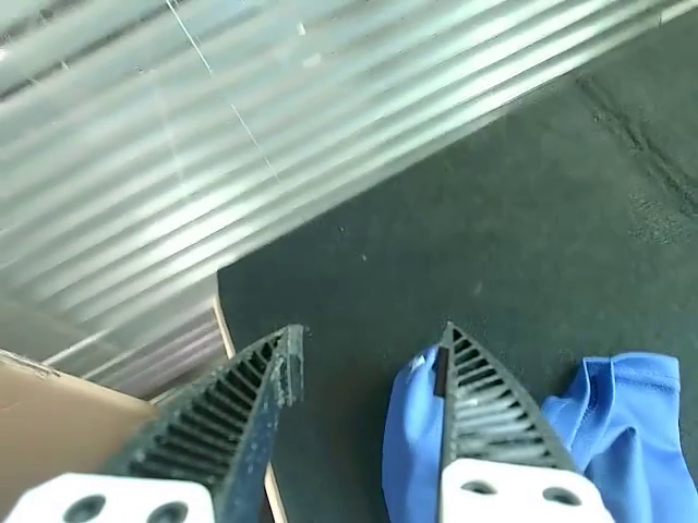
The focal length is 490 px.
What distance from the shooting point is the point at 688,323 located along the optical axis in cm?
25.8

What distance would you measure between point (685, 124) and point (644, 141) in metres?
0.027

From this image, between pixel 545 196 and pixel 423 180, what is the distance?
0.264ft

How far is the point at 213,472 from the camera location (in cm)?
8.1

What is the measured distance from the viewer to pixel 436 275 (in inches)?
12.37

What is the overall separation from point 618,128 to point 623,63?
0.060m

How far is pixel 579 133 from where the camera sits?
13.03 inches

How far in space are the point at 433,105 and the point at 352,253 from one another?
0.137m

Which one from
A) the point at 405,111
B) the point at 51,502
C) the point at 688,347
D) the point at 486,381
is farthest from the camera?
the point at 405,111

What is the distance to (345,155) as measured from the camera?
0.389m

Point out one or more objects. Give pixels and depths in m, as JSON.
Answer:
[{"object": "crumpled blue shirt", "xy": [623, 437], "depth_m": 0.241}]

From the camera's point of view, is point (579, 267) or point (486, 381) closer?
point (486, 381)

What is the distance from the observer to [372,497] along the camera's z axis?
0.878 feet

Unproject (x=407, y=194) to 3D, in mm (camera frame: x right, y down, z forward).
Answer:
(50, -42, 349)

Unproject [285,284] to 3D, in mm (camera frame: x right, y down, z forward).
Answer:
(-35, 22, 345)

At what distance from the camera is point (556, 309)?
0.282 meters

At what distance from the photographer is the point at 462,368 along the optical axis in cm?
10.5
